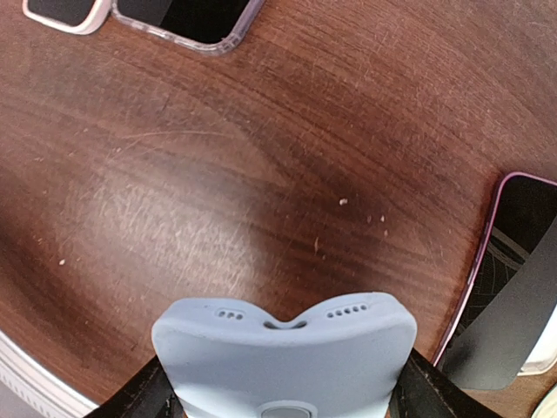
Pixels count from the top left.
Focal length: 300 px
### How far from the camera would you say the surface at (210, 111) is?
13.0 centimeters

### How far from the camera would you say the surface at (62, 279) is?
16.1 centimeters

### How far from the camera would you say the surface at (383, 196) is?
13.5 centimeters

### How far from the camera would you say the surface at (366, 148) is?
13.0 centimeters

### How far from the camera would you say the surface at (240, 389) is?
7.0 centimeters

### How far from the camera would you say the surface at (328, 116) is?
12.8 centimeters

